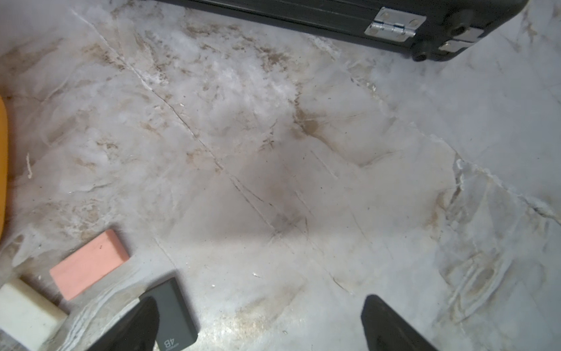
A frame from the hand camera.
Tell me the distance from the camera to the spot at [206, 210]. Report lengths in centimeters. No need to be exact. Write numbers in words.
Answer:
seventeen centimetres
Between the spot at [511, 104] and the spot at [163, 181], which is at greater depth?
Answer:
the spot at [511, 104]
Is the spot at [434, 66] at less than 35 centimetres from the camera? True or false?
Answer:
true
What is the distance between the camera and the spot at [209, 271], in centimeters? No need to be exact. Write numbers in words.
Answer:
seventeen centimetres
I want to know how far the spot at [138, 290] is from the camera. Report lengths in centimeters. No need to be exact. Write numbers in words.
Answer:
sixteen centimetres
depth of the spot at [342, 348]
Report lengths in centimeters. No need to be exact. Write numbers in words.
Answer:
eighteen centimetres
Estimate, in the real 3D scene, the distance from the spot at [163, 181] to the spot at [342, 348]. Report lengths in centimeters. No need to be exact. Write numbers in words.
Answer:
eighteen centimetres
